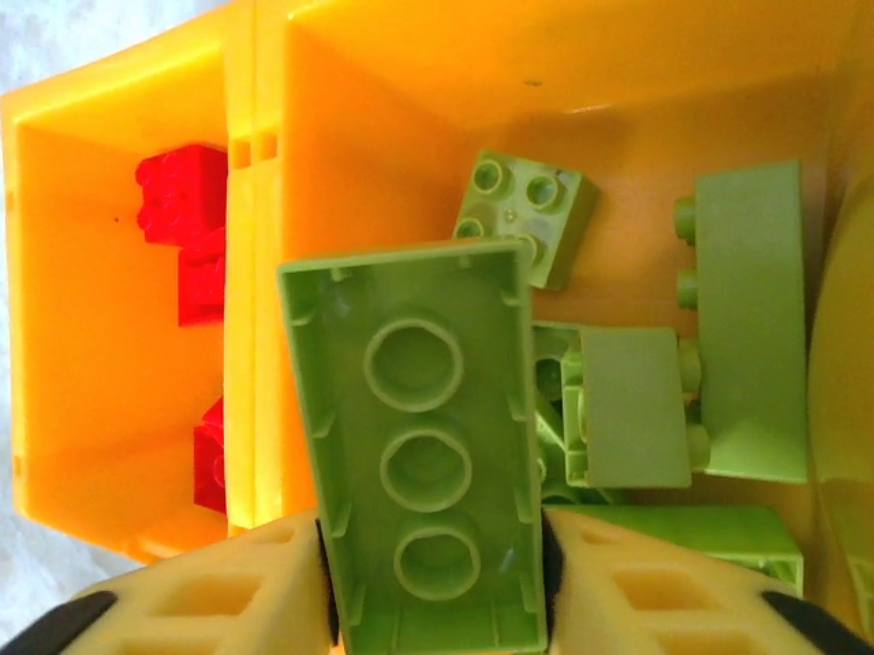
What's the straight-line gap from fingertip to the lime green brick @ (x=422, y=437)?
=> around 23 millimetres
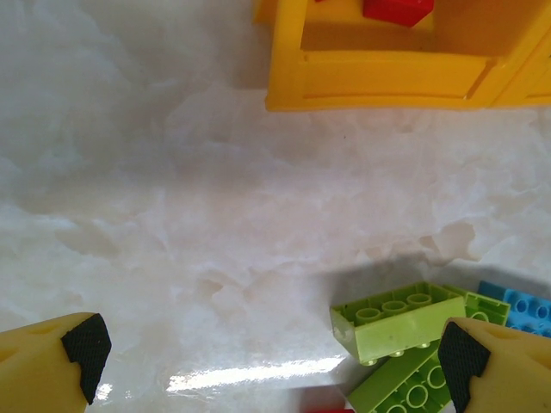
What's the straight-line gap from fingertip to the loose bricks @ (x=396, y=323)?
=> around 102 millimetres
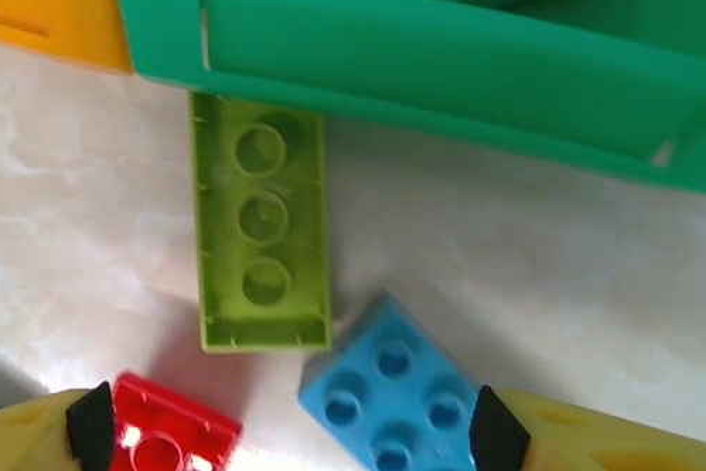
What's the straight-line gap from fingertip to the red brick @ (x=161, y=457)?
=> around 55 millimetres
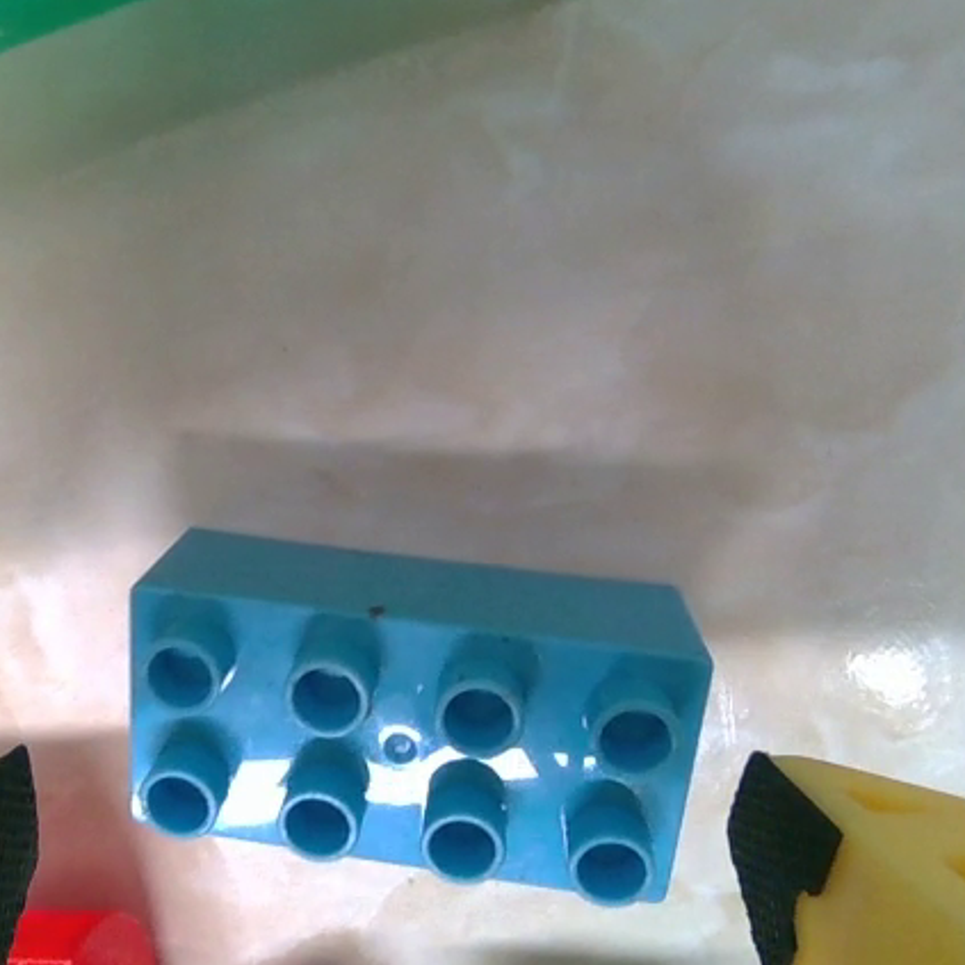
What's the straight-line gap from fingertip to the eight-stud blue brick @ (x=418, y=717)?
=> around 11 millimetres
